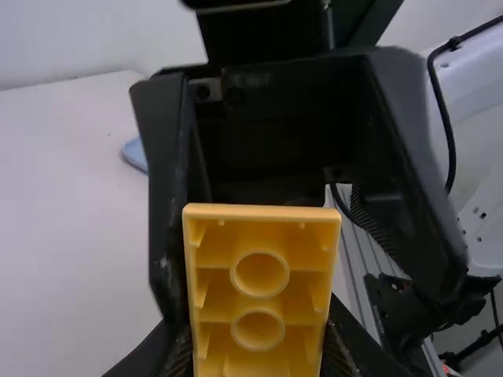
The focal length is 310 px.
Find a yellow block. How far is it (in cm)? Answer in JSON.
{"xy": [261, 261], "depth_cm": 6.9}
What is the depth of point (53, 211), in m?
0.358
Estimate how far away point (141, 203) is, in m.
0.451
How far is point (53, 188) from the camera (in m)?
0.384
